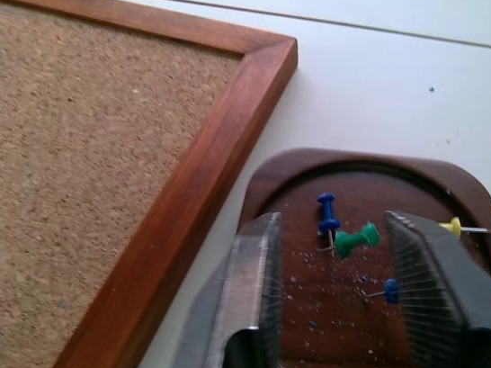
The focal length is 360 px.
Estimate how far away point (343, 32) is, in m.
0.191
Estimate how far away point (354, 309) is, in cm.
11.5
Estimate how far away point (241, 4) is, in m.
0.205
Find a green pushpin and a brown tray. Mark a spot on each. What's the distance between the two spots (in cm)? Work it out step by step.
Green pushpin: pixel (369, 235), depth ~ 12.1 cm
Brown tray: pixel (346, 367), depth ~ 10.7 cm
Offset in the image plane ~ 4.0 cm
Depth offset = 12.1 - 10.7 = 1.4 cm
Straight-line distance = sqrt(offset in the image plane**2 + depth offset**2) = sqrt(4.0**2 + 1.4**2) = 4.2 cm
